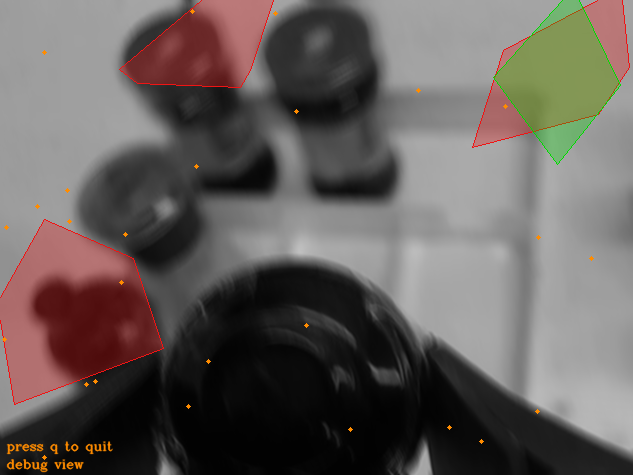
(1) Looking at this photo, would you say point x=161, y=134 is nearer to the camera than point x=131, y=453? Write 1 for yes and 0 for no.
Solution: 0
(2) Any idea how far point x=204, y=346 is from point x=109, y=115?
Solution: approx. 47.8 cm
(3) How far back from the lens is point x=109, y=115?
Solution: approx. 55.7 cm
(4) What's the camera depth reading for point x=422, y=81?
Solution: approx. 49.5 cm
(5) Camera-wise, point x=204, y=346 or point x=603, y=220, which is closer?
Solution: point x=204, y=346
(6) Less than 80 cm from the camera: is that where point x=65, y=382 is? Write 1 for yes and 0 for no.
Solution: 1
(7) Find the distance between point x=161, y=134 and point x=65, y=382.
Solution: approx. 21.8 cm
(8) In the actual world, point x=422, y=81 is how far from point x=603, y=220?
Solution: approx. 17.8 cm
